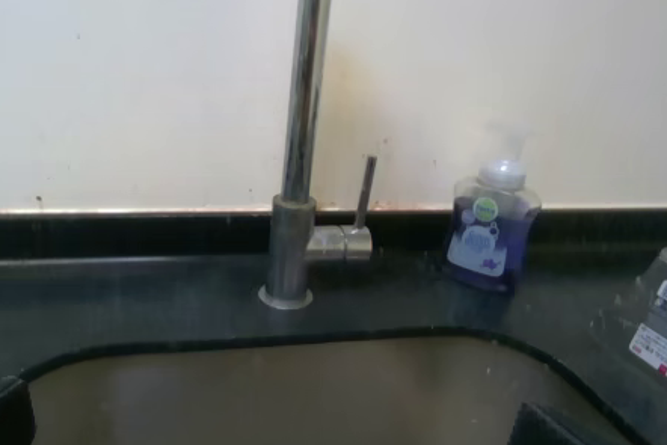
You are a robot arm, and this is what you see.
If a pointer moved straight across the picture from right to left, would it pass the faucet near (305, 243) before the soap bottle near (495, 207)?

no

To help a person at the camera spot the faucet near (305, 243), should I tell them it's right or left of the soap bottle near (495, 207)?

left

